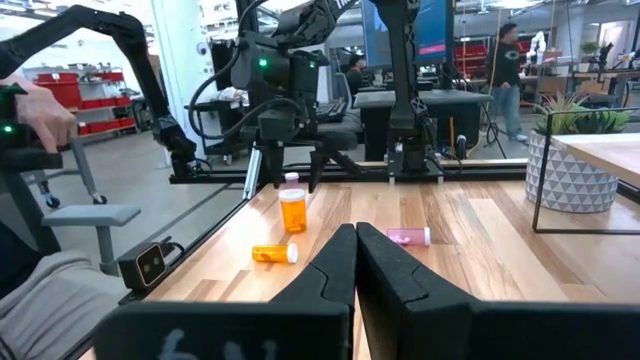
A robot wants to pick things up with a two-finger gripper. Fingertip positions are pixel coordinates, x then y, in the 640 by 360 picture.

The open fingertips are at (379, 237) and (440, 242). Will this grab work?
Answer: Yes

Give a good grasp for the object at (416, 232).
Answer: [[379, 237], [440, 242]]

